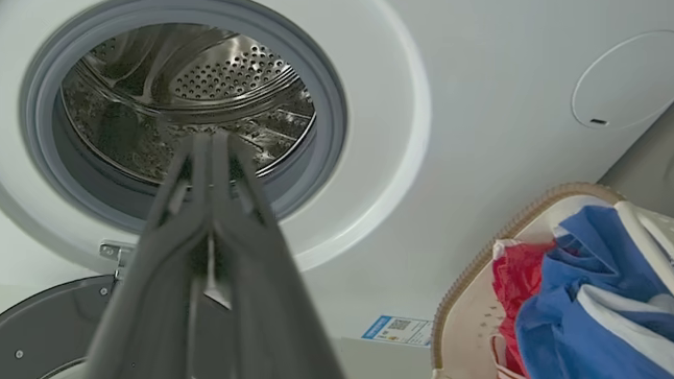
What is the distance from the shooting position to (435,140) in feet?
1.852

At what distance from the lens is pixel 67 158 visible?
21.27 inches

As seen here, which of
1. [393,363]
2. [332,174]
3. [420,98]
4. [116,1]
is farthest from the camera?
[393,363]

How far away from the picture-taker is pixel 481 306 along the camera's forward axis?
26.32 inches

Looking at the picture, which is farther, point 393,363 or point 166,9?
point 393,363

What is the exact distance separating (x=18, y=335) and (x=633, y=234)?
23.59 inches

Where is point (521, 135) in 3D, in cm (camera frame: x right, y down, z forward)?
(18.1, -5.8, 58.1)

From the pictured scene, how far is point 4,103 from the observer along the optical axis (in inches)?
17.69

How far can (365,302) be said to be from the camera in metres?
0.770

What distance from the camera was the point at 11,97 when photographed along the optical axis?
0.446 m

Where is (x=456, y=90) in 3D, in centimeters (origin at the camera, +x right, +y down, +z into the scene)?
(10.9, -9.5, 52.2)

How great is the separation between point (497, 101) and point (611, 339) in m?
0.221

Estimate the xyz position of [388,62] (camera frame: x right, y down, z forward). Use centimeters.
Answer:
(4.8, -12.2, 50.6)

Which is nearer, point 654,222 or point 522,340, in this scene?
point 654,222

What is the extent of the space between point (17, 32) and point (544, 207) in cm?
52.5

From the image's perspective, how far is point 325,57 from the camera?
496mm

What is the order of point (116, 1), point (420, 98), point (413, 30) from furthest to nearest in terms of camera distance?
point (420, 98)
point (413, 30)
point (116, 1)

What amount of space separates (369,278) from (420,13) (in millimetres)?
383

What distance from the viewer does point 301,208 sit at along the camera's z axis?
2.086 ft

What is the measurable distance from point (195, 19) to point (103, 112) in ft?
1.469

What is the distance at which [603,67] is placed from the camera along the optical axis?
0.538 metres

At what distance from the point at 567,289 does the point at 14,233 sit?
59.5 centimetres

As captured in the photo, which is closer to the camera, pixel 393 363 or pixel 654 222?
pixel 654 222
